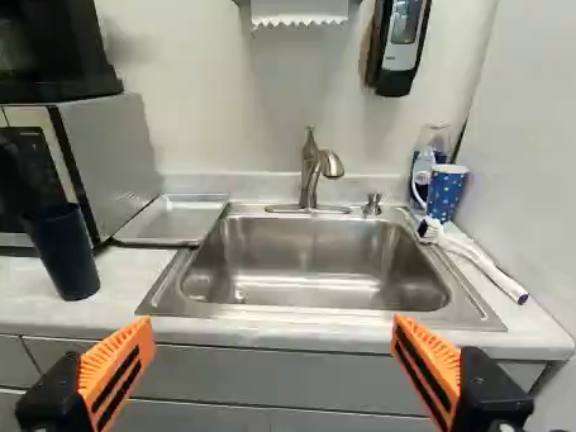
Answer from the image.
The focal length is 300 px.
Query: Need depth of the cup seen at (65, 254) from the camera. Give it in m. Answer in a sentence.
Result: The cup seen at (65, 254) sits about 0.479 m away.
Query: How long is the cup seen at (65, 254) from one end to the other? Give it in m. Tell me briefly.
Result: About 0.168 m.
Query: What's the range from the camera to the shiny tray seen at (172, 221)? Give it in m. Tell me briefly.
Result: Somewhere near 0.786 m.
